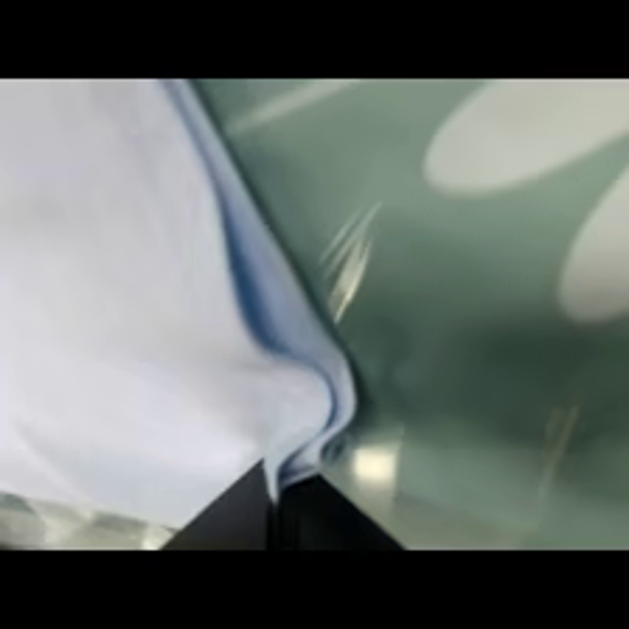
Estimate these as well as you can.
[request] camera to point 366,529 distance pls
[reply] Around 0.139 m.
